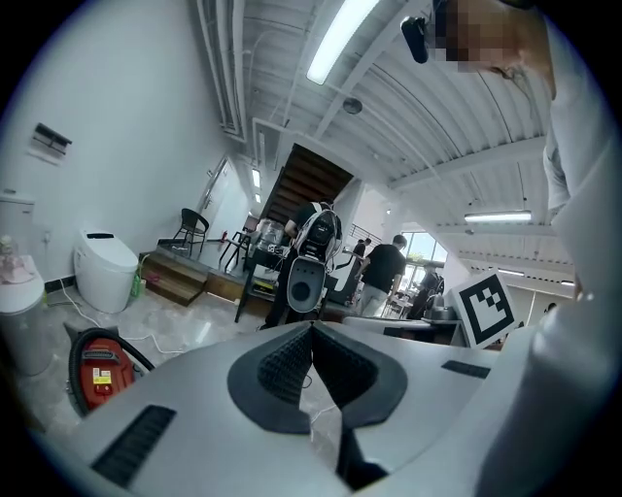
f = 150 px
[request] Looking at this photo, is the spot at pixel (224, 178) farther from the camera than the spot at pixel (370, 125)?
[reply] Yes.
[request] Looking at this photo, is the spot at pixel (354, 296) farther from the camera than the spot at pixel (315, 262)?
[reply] Yes.
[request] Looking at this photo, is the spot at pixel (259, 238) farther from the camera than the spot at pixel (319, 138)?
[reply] Yes.
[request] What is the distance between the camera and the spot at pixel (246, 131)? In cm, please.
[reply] 198
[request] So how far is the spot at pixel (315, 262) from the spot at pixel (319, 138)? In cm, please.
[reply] 195
